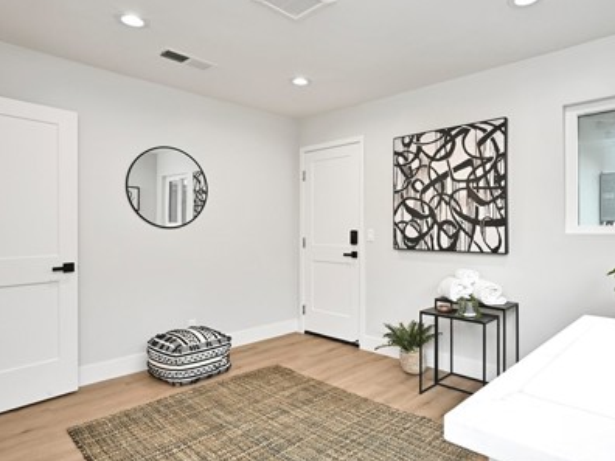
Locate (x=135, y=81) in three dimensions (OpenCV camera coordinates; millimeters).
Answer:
(-1346, -1191, 3416)

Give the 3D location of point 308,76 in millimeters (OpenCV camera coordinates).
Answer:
(24, -1199, 3218)

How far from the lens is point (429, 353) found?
333 centimetres

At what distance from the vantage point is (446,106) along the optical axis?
10.6 feet

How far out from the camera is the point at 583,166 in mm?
2578

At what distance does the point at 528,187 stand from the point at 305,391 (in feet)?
6.99

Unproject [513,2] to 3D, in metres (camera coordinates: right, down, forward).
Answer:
(1.08, -1.19, 2.06)

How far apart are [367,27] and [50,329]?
287 centimetres

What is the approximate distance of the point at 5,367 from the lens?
2808 mm

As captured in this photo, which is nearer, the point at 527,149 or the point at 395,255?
the point at 527,149

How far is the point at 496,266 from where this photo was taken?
2.94m

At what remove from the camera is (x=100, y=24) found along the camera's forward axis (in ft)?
8.20

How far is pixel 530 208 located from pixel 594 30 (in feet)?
3.74

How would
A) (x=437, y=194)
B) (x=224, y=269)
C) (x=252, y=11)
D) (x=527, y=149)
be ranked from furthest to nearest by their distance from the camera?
(x=224, y=269), (x=437, y=194), (x=527, y=149), (x=252, y=11)

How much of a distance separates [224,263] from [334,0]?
2560 mm

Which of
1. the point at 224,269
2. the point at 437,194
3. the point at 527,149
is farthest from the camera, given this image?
the point at 224,269

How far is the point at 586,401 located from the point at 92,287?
10.7 ft

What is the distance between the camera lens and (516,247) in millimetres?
2825

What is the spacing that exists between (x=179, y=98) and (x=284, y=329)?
2.50m

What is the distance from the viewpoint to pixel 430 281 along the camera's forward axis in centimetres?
335

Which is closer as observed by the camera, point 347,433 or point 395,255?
point 347,433

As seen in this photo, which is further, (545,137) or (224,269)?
(224,269)

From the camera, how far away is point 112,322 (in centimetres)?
333
